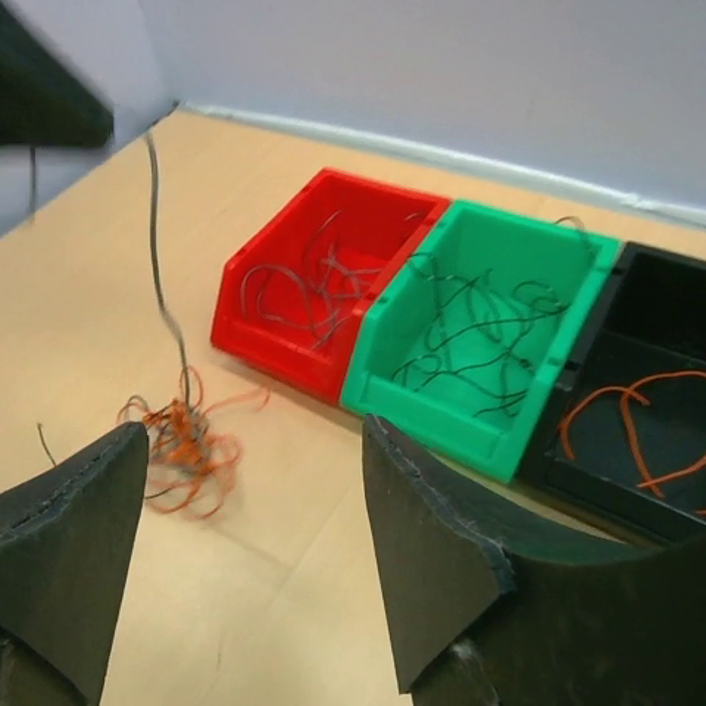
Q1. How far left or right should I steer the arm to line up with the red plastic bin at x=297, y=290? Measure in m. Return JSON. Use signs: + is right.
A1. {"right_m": 0.028}

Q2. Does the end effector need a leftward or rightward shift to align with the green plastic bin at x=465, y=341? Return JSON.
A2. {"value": "right"}

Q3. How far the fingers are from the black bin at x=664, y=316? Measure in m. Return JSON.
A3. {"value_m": 0.375}

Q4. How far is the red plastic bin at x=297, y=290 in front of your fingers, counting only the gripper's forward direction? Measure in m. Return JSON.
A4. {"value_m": 0.287}

